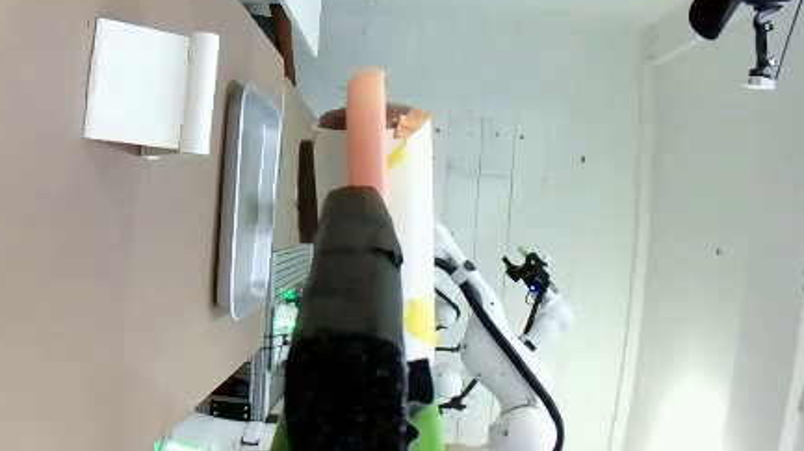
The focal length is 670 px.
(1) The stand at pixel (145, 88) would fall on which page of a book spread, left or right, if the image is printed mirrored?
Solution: right
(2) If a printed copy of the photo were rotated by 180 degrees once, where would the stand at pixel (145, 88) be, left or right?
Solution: right
